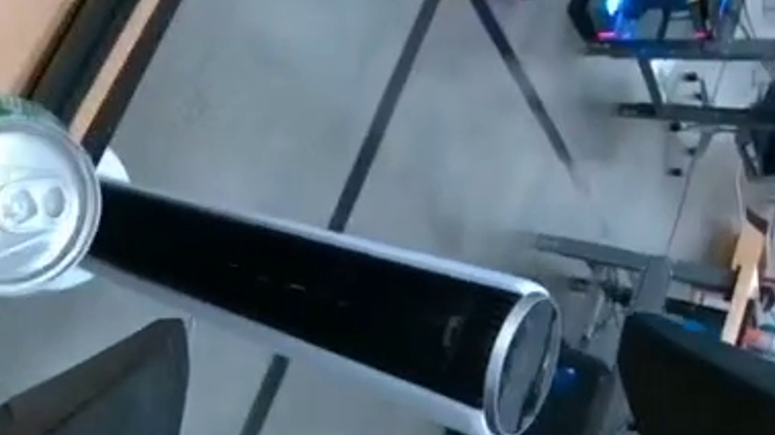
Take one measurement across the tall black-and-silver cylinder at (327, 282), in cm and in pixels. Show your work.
Actual size ~ 15.7 cm
Opposite edges: (308, 363), (339, 235)
Size in the image = sqrt((339 - 308)**2 + (363 - 235)**2) = 132 px
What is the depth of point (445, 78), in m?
2.088
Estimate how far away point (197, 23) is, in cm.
136.6
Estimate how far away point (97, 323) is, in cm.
131.9
